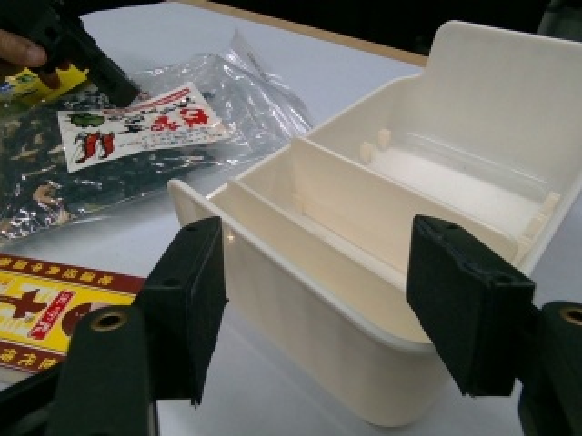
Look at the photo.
Give the depth of the surface at (244, 300) relative to the camera.
A) 10 centimetres B) 33 centimetres C) 18 centimetres D) 5 centimetres
C)
Give the depth of the surface at (581, 91) relative to the camera.
A) 16 centimetres B) 24 centimetres
B)
Give the depth of the surface at (462, 73) relative to the camera.
A) 50 centimetres B) 28 centimetres
B)
Give the depth of the surface at (0, 306) relative to the camera.
A) 39 centimetres B) 20 centimetres C) 10 centimetres D) 5 centimetres
B)
Give the depth of the surface at (171, 118) relative to the camera.
A) 16 centimetres B) 70 centimetres C) 144 centimetres D) 34 centimetres
D)
Give the depth of the surface at (122, 202) relative to the camera.
A) 28 centimetres B) 43 centimetres C) 65 centimetres D) 98 centimetres
A)
